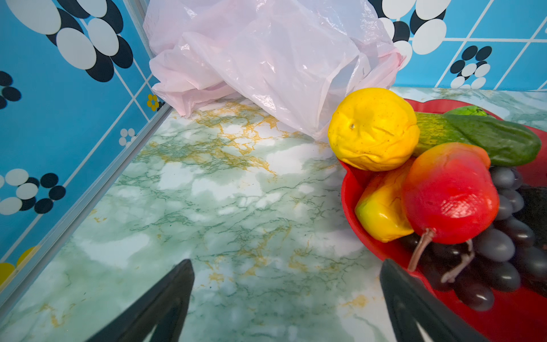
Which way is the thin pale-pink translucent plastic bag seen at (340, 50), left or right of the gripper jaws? right
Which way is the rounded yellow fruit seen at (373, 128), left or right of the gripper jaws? right
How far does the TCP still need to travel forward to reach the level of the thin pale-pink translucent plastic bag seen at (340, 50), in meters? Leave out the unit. 0.179
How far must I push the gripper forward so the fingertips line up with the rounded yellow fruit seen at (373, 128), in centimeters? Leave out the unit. 8.5
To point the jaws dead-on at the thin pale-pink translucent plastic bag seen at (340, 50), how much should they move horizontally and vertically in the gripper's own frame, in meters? right: 0.065, then up: 0.094
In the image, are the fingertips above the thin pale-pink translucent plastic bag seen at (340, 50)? no
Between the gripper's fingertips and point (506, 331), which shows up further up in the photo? the gripper's fingertips
